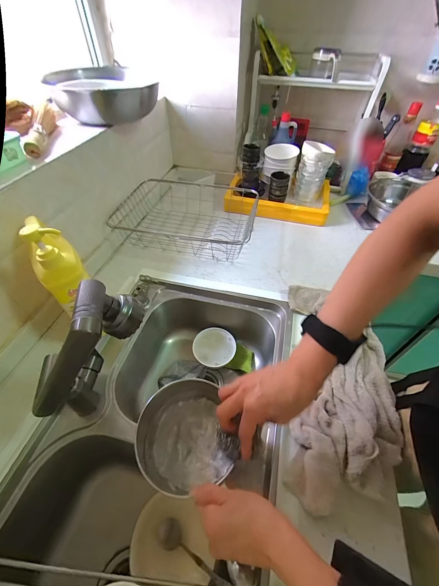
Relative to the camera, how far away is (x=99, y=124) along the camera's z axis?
621mm

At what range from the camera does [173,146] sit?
96.5 cm

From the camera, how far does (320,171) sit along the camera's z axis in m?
0.730

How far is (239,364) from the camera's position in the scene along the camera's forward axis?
2.146 feet

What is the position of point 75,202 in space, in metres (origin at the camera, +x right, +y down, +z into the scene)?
(-0.330, -0.207, 0.584)

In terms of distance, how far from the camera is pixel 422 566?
0.341 meters

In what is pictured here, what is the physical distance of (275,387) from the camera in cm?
29.4

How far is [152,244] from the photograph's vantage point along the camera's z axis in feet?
2.398

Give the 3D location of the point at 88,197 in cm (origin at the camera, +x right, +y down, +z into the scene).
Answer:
(-31.6, -22.9, 61.4)

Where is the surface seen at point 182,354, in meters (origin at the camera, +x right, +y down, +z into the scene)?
(-0.103, 0.169, 0.700)

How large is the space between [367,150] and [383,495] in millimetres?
1129

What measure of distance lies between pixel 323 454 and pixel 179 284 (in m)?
0.450

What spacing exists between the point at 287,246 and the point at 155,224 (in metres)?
0.423

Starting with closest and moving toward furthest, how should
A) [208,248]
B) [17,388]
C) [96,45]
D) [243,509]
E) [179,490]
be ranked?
1. [243,509]
2. [179,490]
3. [17,388]
4. [208,248]
5. [96,45]

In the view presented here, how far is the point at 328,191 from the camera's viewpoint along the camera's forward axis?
0.949 m

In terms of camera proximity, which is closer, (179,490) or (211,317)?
(179,490)

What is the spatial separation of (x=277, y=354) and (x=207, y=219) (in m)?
0.493

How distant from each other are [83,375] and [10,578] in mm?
235

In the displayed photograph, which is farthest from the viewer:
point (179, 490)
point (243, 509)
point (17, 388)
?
point (17, 388)

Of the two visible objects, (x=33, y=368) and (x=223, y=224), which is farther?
(x=223, y=224)

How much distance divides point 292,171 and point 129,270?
63.0 cm

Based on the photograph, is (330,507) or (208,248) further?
(208,248)

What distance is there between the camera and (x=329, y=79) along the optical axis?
858 millimetres
